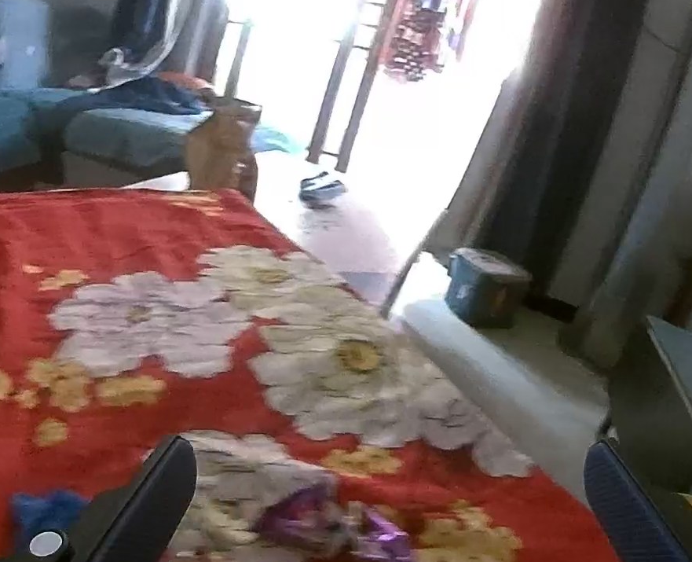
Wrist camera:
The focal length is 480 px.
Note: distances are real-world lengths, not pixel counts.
The direct distance between the point at (x=658, y=351) and the point at (x=69, y=475) works out to 127.8 cm.
Comparing the point at (x=69, y=475) and the point at (x=137, y=423), the smaller distance from the camera belongs to the point at (x=69, y=475).
Comparing the point at (x=45, y=358) with the point at (x=450, y=409), the nearer to the camera is the point at (x=45, y=358).
From where the picture was taken, the point at (x=658, y=351) is about 105.4 cm away.
The distance from the camera to the point at (x=638, y=426) is 101.5 cm.
The point at (x=340, y=56) has a depth from the camera of 231.5 cm.
